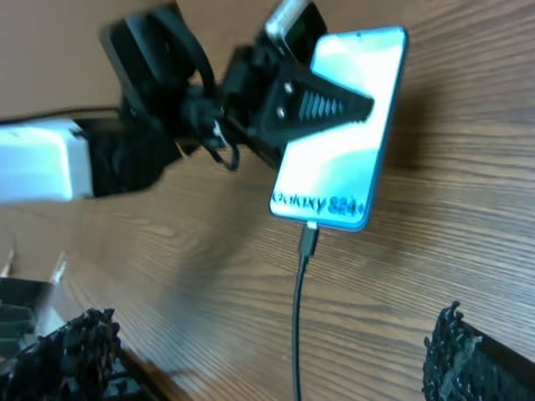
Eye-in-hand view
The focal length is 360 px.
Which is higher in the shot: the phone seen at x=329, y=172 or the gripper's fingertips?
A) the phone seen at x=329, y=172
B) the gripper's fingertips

A)

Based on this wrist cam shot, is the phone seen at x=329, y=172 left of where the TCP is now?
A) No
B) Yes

A)

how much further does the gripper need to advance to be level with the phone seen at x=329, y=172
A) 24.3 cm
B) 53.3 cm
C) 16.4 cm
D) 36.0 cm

C)

